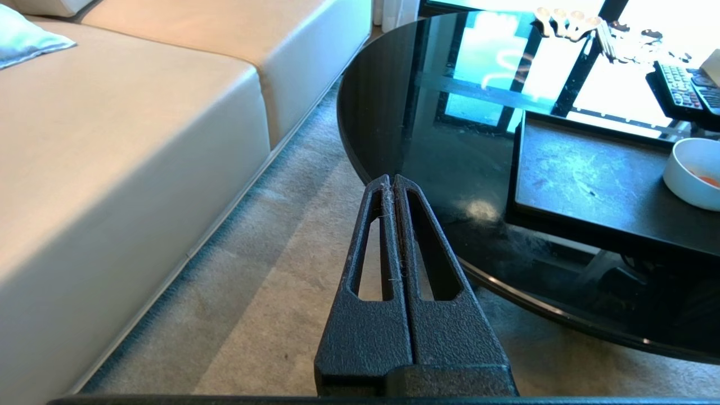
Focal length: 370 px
distance camera to the point at (166, 348)	80.6 cm
distance camera to the point at (53, 169)	56.3 cm
distance camera to the point at (261, 136)	97.7 cm
distance camera to the point at (544, 168)	56.5 cm
